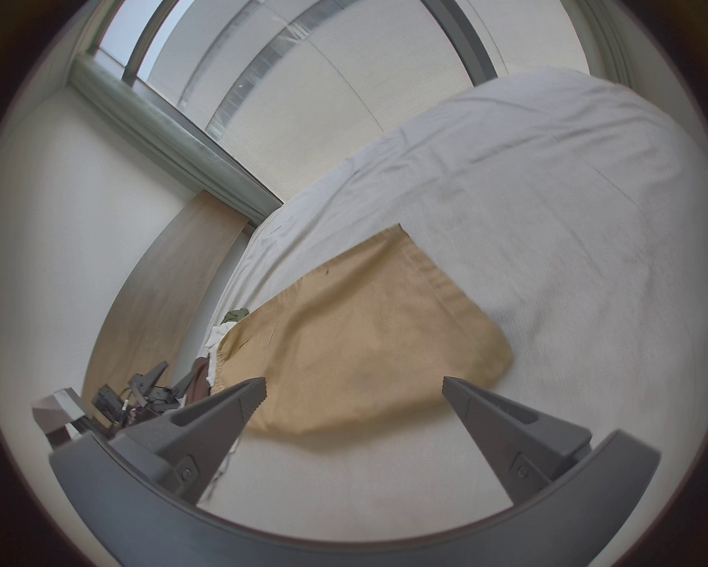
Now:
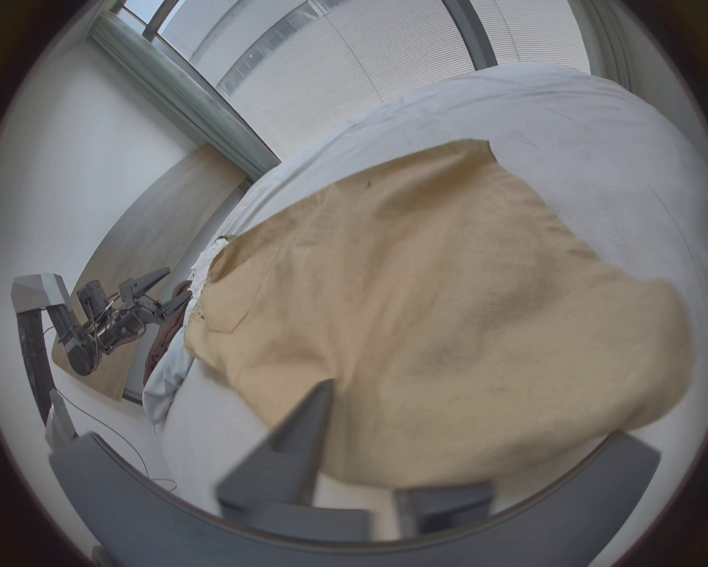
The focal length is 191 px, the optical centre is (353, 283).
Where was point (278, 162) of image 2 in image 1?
[278, 204]
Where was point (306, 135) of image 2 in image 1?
[304, 173]
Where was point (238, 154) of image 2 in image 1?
[237, 200]
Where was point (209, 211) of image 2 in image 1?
[215, 264]
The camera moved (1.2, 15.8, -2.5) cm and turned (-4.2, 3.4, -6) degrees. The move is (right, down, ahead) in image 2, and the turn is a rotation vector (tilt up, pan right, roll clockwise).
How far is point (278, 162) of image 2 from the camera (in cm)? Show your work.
Match in image 1: (278, 204)
Lens distortion: too large to triangulate
Depth ≈ 108.9 cm
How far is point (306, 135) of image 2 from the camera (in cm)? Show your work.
Match in image 1: (304, 173)
Lens distortion: too large to triangulate
Depth ≈ 100.5 cm
